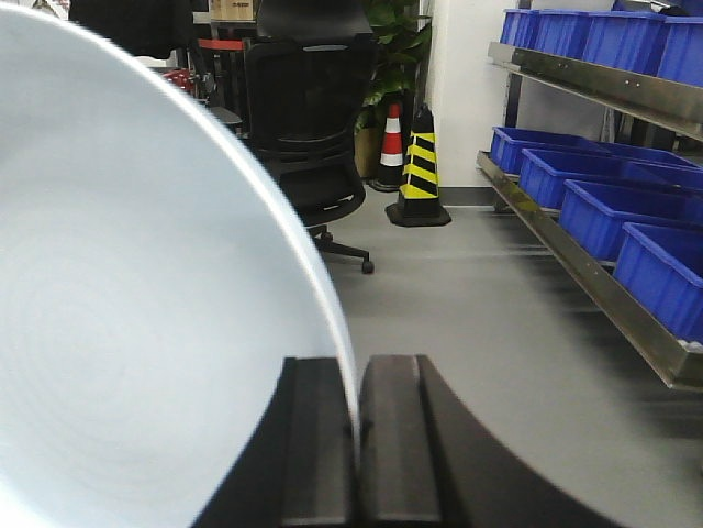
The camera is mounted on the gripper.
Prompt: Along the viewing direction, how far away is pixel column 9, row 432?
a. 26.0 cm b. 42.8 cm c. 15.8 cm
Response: c.

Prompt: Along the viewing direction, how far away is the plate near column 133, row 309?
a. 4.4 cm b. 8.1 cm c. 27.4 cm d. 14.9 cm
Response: d.

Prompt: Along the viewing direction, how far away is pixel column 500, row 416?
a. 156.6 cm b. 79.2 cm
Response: a.

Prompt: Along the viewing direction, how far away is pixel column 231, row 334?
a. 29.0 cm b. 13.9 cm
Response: b.

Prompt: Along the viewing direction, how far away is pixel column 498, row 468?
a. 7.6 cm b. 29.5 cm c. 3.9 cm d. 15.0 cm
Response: a.

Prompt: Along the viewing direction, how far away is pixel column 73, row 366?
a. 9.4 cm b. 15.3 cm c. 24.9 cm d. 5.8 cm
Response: b.

